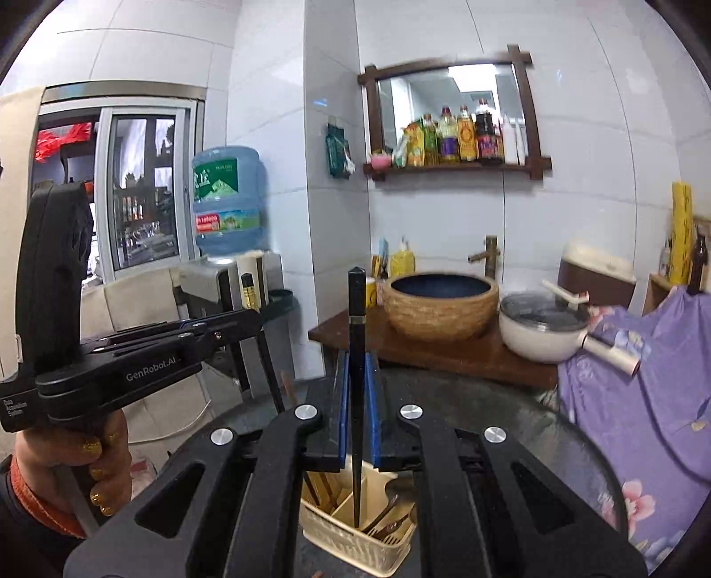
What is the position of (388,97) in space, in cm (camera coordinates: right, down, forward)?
(15.1, -86.5, 102.9)

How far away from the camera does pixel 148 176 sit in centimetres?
82.7

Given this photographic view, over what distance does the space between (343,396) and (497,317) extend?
952 millimetres

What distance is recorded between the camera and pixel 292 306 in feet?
3.16

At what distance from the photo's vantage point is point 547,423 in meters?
0.39

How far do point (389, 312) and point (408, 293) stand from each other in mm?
180

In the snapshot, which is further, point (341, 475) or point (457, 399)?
point (457, 399)

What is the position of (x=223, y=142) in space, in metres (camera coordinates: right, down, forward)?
(-0.619, -0.678, 1.044)

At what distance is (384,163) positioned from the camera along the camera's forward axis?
1.03 meters

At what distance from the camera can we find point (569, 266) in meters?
0.67

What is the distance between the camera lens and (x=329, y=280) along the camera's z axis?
3.356 ft

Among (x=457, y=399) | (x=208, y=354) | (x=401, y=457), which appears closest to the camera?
(x=401, y=457)

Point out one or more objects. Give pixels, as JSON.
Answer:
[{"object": "window", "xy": [142, 190]}]

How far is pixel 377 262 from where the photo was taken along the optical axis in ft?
3.88

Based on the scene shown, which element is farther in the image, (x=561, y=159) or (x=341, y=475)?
(x=561, y=159)

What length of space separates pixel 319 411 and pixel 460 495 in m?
0.05

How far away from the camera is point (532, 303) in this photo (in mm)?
667

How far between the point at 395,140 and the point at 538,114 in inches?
25.31
